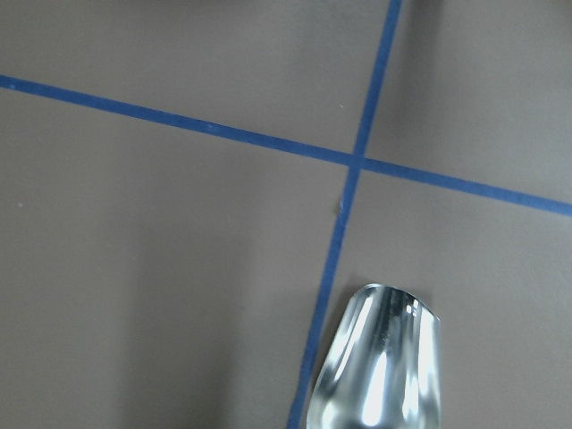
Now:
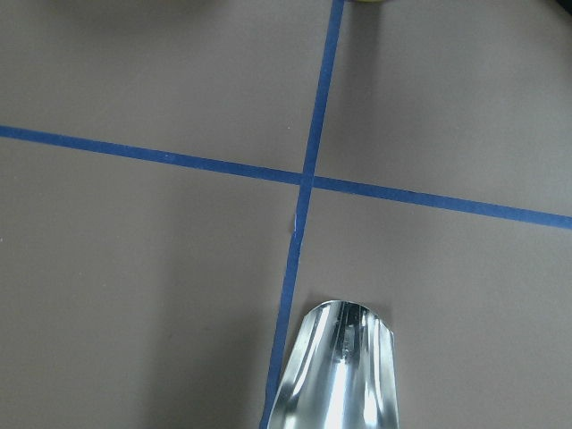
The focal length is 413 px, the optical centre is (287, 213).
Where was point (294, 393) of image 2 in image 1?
[336, 377]
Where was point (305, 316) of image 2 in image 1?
[349, 299]
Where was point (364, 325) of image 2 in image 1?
[409, 312]
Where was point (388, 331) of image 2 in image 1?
[433, 317]
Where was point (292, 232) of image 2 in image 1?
[338, 214]
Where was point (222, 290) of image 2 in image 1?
[261, 269]
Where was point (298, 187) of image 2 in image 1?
[346, 167]
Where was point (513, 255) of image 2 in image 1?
[554, 248]
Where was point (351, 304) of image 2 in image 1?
[395, 289]
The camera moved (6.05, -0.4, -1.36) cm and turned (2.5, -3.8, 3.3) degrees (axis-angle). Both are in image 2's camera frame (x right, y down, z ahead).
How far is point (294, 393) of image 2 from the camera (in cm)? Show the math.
In image 1: (336, 377)
Lens distortion: small
With the camera's turn undone = (336, 377) rotated by (-2.5, 3.8, -3.3) degrees = (375, 396)
Shift in x = 375 - 294 = 81 px
Pixels from centre = 375 - 287 = 88 px
Depth = (focal length * move right - pixels from centre * move ahead) / shift = (413 * 6.05 - 88 * (-1.36)) / 81 = (2498.65 - (-119.68)) / 81 = 2618.33 / 81 = 32.3 cm
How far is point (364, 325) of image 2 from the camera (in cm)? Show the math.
In image 1: (409, 312)
Lens distortion: small
With the camera's turn undone = (409, 312) rotated by (-2.5, 3.8, -3.3) degrees = (447, 325)
Shift in x = 447 - 364 = 83 px
Pixels from centre = 447 - 287 = 160 px
Depth = (focal length * move right - pixels from centre * move ahead) / shift = (413 * 6.05 - 160 * (-1.36)) / 83 = (2498.65 - (-217.6)) / 83 = 2716.25 / 83 = 32.7 cm
